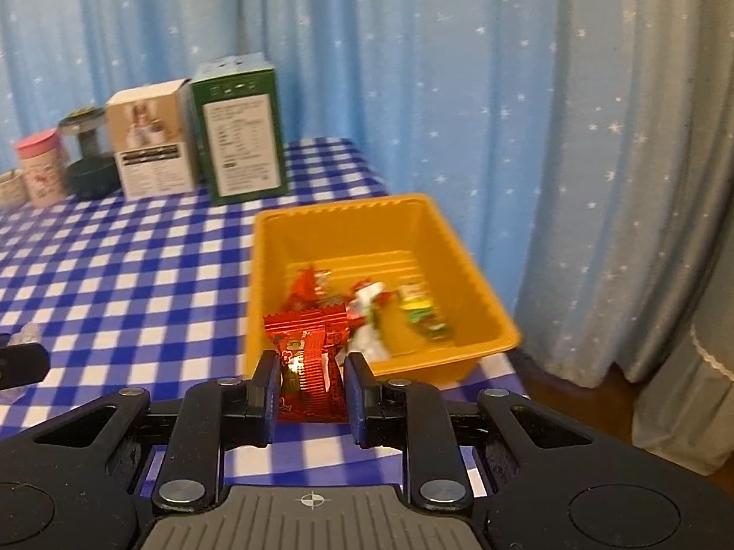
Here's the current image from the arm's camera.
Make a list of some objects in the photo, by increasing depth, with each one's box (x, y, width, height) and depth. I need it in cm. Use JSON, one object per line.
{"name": "green snack packet", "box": [415, 313, 36, 28], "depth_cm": 41.3}
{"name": "yellow plastic bin", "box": [241, 194, 279, 190], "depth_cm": 54.1}
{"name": "green box", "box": [190, 54, 98, 151], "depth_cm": 62.1}
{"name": "brown cardboard box", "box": [105, 80, 91, 120], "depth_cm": 71.7}
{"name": "pink lidded canister", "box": [15, 129, 55, 79], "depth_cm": 74.2}

